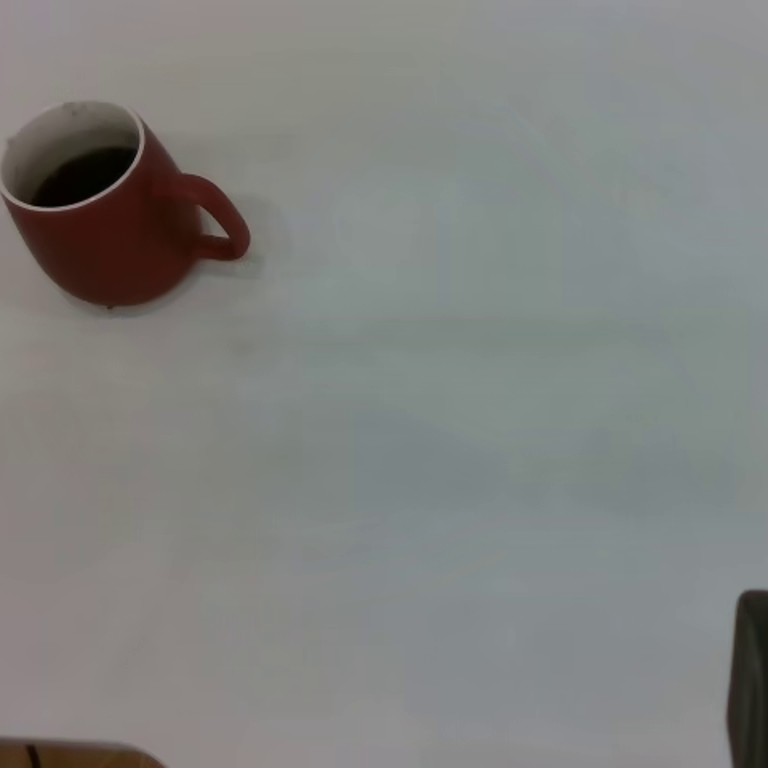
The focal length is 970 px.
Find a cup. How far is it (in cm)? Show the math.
Pixel: (92, 242)
Edge pixels: (26, 242), (176, 167)
Span in pixels = sqrt((176 - 26)^2 + (242 - 167)^2) = 168 px
Actual span: about 8.7 cm
Depth = focal length * actual span / span in pixels = 970 * 8.7 / 168 = 50.2 cm
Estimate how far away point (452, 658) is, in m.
0.465
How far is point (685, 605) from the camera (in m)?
0.475
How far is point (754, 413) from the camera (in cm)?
52.5
